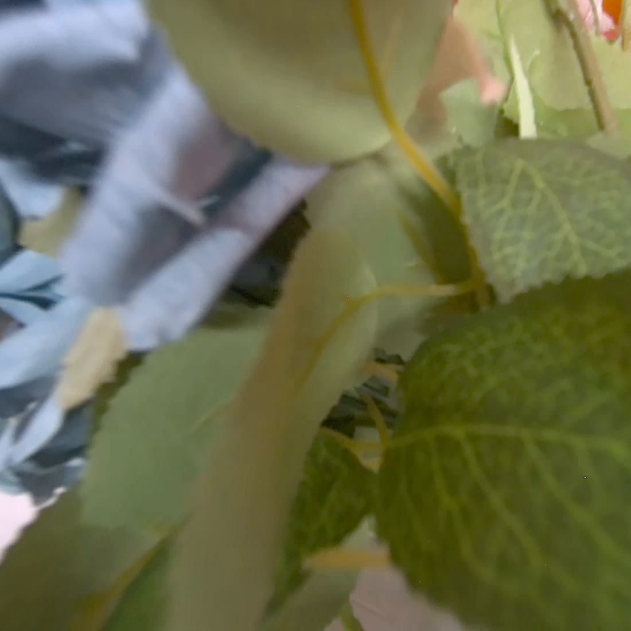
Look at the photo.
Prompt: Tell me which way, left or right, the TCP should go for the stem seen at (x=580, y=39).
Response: Right

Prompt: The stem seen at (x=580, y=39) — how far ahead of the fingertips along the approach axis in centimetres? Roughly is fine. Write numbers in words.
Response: Seven centimetres

